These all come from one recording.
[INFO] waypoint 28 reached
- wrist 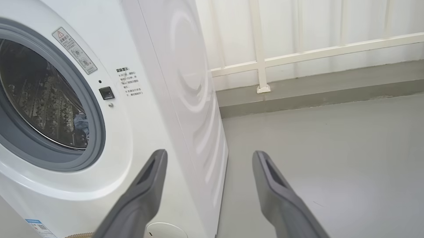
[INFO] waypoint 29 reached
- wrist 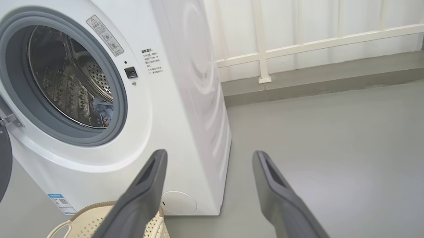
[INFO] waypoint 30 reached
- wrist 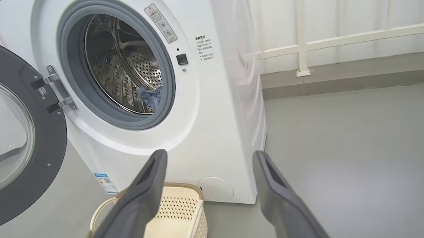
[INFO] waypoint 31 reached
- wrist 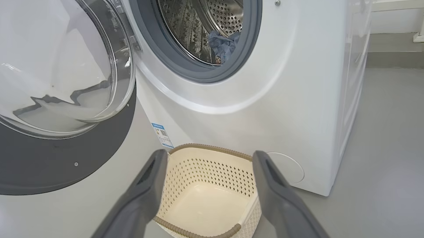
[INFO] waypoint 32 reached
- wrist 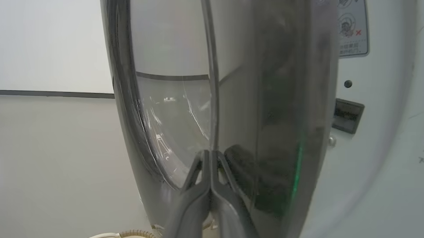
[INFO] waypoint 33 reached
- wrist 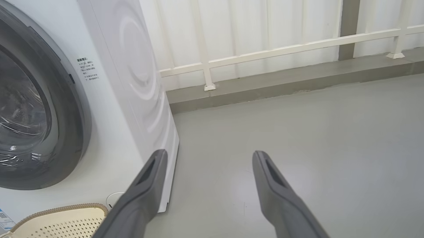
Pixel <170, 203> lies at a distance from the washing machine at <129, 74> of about 420 mm.
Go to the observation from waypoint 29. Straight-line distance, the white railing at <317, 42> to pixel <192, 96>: 879 mm.
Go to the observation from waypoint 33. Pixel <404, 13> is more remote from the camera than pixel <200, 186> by 413 mm.
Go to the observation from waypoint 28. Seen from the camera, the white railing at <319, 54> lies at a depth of 1015 mm.
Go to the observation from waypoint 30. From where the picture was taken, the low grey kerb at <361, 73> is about 1082 mm away.
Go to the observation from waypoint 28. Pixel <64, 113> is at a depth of 594 mm.
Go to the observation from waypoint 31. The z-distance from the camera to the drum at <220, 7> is 703 mm.
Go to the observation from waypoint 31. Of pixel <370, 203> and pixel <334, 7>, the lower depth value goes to pixel <334, 7>.
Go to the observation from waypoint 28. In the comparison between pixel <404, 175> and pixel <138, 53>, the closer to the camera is pixel <138, 53>.
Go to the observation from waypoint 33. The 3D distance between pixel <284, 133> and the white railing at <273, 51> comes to 526 mm.
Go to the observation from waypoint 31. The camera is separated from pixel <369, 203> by 473 mm.
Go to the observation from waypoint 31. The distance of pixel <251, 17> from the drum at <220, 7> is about 400 mm.
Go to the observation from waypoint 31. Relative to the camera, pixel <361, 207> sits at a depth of 468 mm.
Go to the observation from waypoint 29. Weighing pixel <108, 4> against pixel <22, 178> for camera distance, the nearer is pixel <108, 4>.
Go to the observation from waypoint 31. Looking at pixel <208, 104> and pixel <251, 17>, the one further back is pixel <208, 104>.
